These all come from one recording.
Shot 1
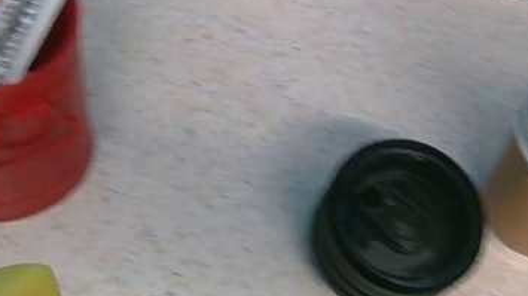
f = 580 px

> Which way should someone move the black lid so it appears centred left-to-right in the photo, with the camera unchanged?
left
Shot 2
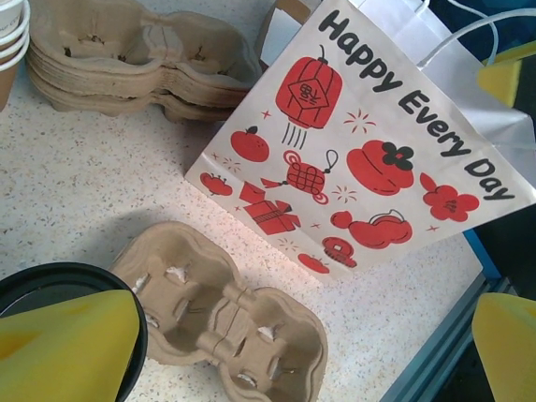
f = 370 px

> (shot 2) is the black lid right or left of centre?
left
